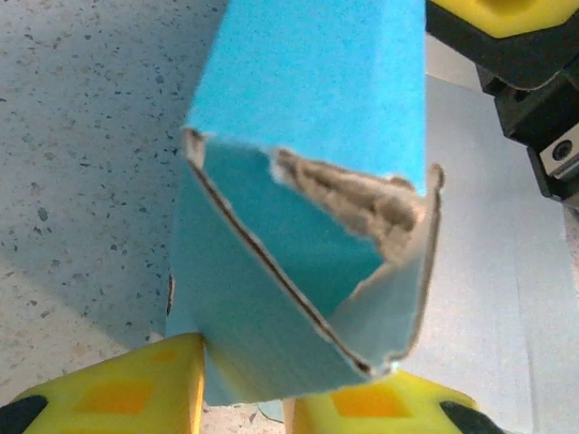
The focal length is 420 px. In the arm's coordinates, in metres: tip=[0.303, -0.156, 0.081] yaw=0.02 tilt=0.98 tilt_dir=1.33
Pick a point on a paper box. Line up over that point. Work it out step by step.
Paper box: pixel (322, 76)
Where the gripper would land: (242, 357)
Gap right in the picture: about -0.013 m (measured in the arm's xy plane; from this camera angle, the point appears right of the landing spot)
Gap up in the picture: about 0.024 m
Picture right, in the arm's axes = (cos(yaw), sin(yaw)) = (cos(0.02), sin(0.02)) = (1.000, 0.020)
Picture up, in the arm's axes = (-sin(yaw), cos(yaw)) = (-0.020, 1.000)
Move = gap right * picture right + gap up * picture up = -0.013 * (1.000, 0.020) + 0.024 * (-0.020, 1.000) = (-0.013, 0.024) m
Target = tip + move = (0.303, -0.156) + (-0.013, 0.024) = (0.290, -0.132) m
Distance to move = sqrt((-0.013)^2 + 0.024^2) = 0.027 m
Lined up already (within 0.02 m)? 0.027 >= 0.02, so no
